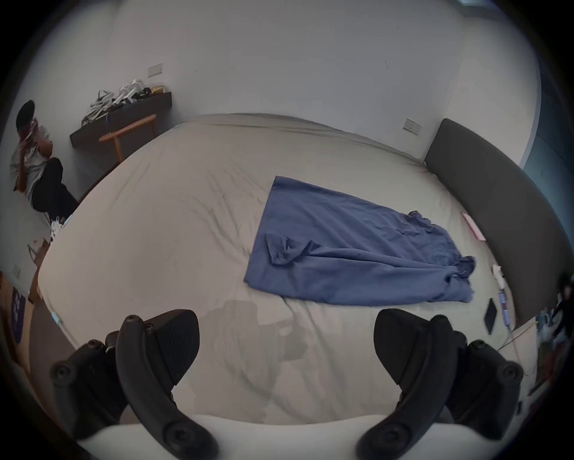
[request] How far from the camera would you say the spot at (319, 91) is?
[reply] 911 mm.
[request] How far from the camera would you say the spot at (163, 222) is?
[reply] 324 mm.
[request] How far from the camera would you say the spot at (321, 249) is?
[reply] 337 mm.
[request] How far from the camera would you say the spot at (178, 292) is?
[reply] 236 mm.
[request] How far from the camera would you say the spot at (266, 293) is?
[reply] 265 mm.
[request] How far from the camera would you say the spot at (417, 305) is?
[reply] 274 mm.
